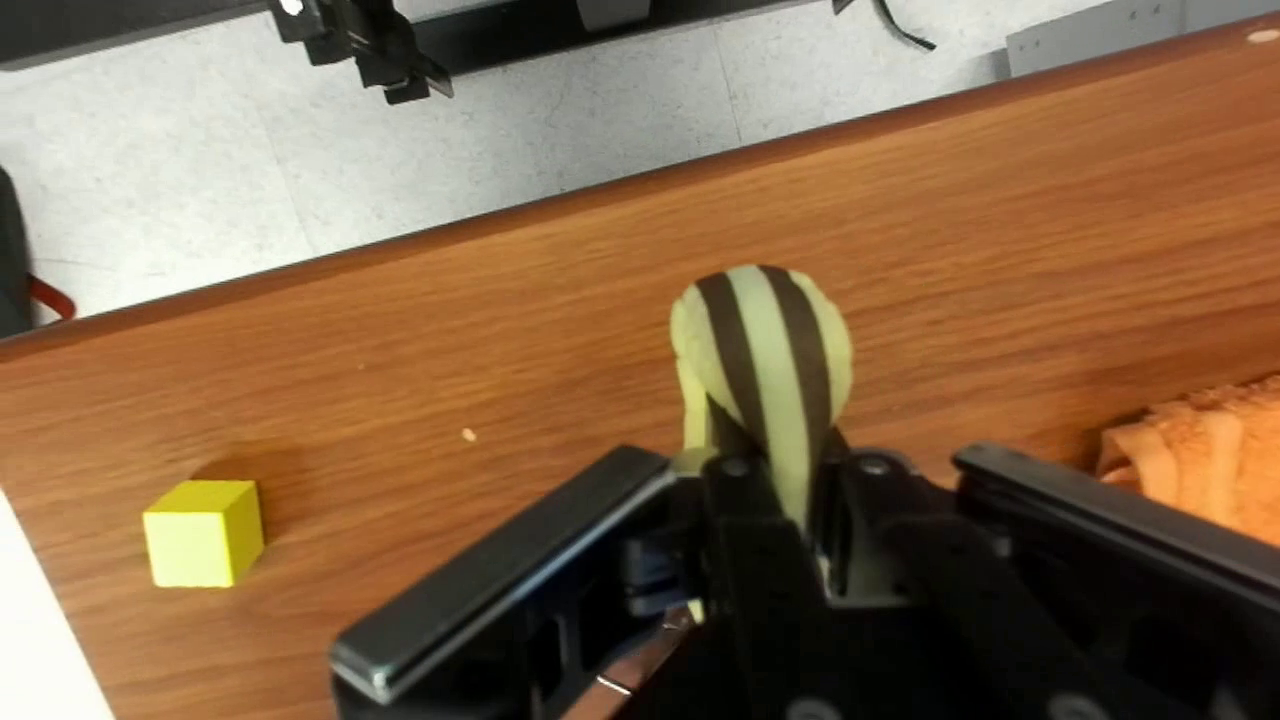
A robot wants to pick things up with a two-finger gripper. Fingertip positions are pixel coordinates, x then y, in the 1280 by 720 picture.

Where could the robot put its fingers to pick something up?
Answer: [[213, 445], [227, 593]]

